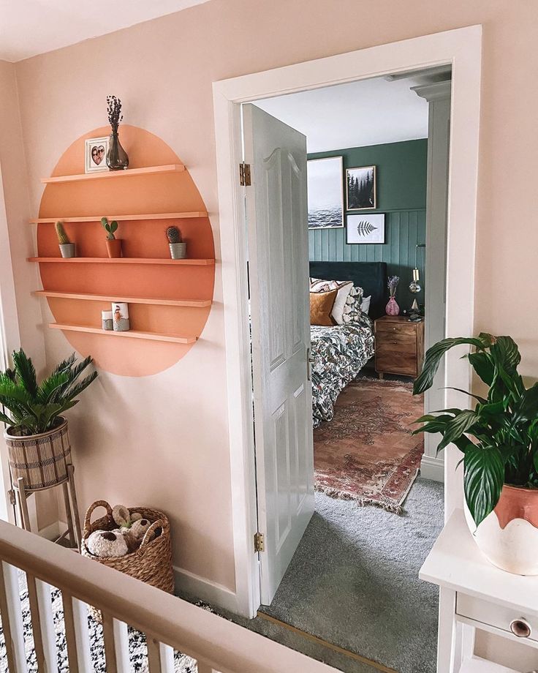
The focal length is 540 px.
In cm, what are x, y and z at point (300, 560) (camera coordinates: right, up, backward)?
(16, -113, -271)

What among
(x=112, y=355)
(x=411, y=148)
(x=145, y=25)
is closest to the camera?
(x=145, y=25)

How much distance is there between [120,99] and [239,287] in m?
0.93

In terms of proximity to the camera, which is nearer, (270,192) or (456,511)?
(456,511)

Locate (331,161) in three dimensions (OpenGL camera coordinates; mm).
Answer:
(674, 1887, -5801)

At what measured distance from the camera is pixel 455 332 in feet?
5.52

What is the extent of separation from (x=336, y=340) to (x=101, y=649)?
3.16 metres

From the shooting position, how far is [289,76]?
179 centimetres

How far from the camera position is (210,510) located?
7.77 ft

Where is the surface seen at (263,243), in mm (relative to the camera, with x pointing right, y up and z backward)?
(-22, 377, -2193)

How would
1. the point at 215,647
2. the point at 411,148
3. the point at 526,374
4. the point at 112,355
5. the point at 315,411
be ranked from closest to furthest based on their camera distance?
1. the point at 215,647
2. the point at 526,374
3. the point at 112,355
4. the point at 315,411
5. the point at 411,148

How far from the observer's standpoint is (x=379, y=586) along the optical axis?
251 centimetres

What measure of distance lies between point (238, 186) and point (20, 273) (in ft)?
4.22

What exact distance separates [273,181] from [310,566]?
1846 mm

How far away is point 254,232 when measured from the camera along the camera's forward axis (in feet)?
6.85

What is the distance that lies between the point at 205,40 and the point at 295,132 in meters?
0.74

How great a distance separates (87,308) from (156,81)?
3.51 ft

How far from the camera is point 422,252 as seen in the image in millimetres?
5480

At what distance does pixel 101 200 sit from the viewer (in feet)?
7.86

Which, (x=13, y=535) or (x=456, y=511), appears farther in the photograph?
(x=456, y=511)

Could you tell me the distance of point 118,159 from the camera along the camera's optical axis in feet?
7.19

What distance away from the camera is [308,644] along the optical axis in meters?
2.18
